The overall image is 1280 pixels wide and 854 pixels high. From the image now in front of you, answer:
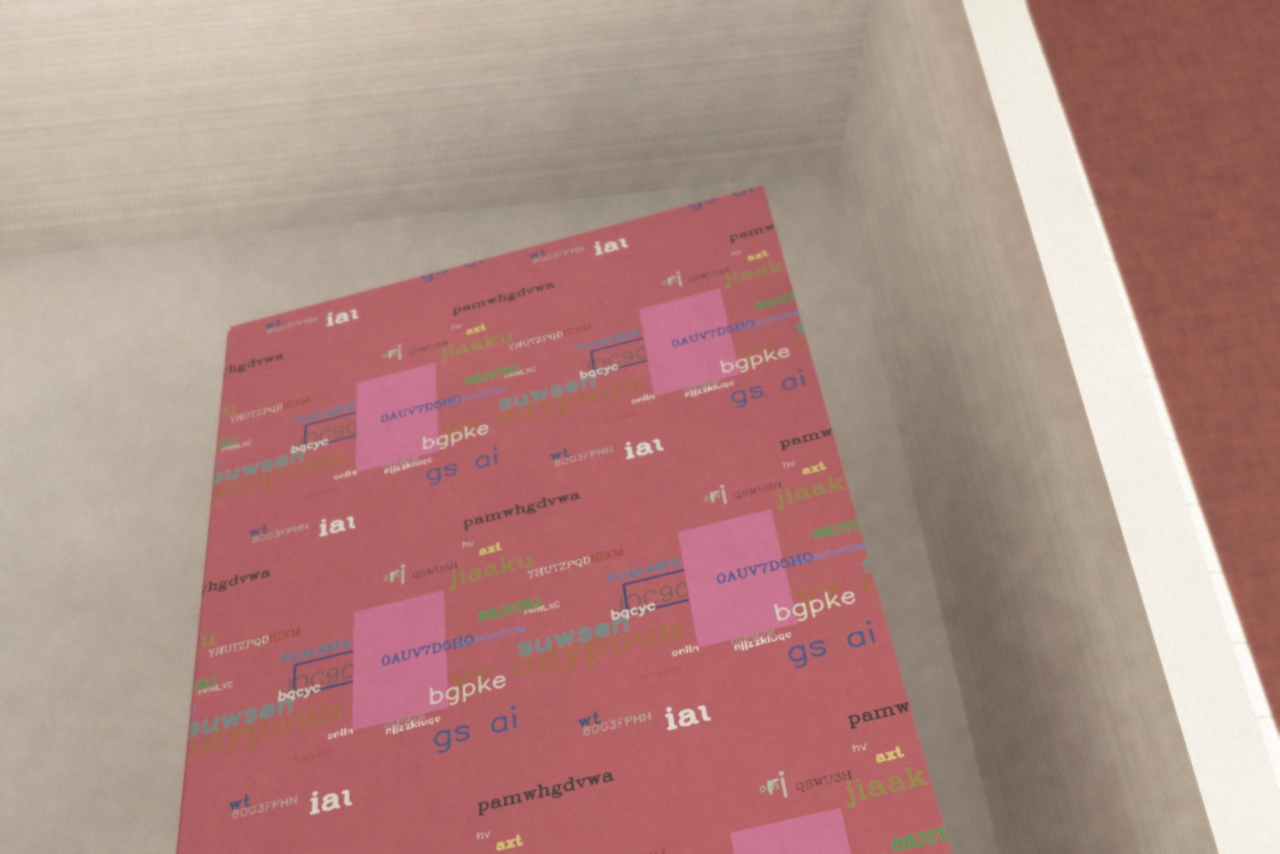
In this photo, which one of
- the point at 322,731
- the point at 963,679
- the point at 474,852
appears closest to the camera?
the point at 474,852

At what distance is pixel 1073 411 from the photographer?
10.55 inches

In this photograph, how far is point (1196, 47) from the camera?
165.4 cm

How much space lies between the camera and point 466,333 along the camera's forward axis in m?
0.330

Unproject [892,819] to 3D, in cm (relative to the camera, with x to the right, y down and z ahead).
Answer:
(3.7, 5.7, 23.4)

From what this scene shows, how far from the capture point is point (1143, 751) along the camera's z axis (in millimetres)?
254

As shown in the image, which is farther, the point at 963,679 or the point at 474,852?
the point at 963,679

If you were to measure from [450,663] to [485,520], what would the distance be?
0.031 meters

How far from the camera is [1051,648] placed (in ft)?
0.963

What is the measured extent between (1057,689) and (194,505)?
0.203 metres

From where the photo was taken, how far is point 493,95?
0.381 meters

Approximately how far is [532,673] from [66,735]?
0.141 metres

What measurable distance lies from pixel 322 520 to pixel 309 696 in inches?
1.58

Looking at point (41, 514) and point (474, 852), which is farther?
point (41, 514)

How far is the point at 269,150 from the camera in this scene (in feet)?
1.272

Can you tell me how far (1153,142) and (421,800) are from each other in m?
1.488

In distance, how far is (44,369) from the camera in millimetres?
396

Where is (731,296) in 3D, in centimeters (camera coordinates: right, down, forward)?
(1.8, -2.6, 31.8)

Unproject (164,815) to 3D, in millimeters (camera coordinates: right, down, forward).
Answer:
(-102, 84, 346)

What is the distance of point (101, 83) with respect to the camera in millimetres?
359

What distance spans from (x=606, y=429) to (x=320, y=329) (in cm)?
7.7

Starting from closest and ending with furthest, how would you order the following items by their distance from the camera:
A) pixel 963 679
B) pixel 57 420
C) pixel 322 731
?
pixel 322 731, pixel 963 679, pixel 57 420

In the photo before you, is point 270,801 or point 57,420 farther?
point 57,420
